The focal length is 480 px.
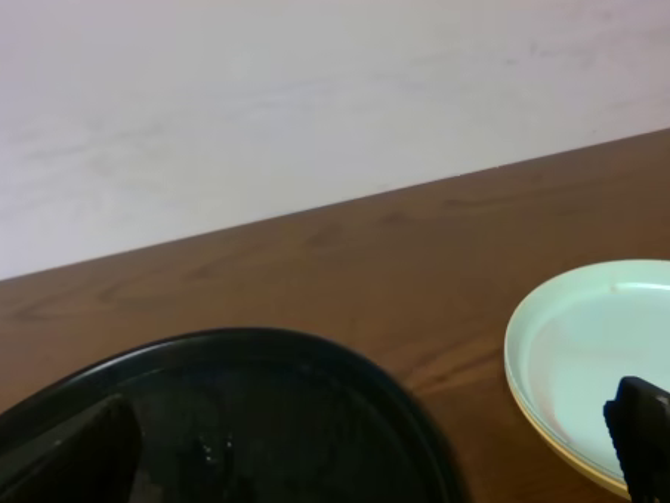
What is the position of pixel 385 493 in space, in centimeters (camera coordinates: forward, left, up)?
(25.6, -2.7, -13.0)

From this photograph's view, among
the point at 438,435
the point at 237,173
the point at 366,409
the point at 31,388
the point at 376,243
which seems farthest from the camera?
the point at 237,173

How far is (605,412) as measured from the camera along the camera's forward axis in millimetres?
256

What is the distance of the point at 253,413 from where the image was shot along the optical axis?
0.329m

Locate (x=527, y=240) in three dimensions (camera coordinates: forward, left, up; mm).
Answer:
(451, -185, 11)

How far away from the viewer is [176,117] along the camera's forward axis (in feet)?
1.818

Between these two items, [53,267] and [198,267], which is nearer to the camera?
[198,267]

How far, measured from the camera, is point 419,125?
0.581 m

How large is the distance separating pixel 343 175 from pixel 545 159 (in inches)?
10.34

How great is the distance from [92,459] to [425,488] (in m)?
0.207

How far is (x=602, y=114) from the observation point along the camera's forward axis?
0.596 m

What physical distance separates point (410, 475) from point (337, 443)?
2.01 inches

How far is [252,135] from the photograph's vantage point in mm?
570

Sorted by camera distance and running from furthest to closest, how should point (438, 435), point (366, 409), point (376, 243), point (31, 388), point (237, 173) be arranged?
point (237, 173) > point (376, 243) > point (31, 388) > point (366, 409) > point (438, 435)

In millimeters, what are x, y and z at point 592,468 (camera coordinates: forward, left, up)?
(223, -124, -104)

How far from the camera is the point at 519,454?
0.262m

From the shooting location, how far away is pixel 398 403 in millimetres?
291

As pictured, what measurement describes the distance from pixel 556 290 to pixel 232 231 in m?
0.401

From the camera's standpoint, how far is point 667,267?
320mm

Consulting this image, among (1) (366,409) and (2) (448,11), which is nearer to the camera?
(1) (366,409)

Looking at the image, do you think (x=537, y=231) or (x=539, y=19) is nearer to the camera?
(x=537, y=231)

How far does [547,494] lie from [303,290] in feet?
0.889

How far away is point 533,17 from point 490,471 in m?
0.499
